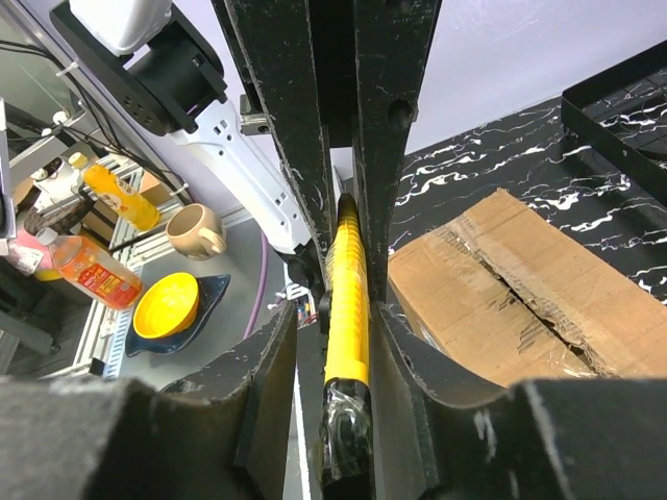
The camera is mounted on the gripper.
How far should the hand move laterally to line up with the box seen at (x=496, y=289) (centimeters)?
13.9 cm right.
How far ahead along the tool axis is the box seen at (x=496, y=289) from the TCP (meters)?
0.121 m.
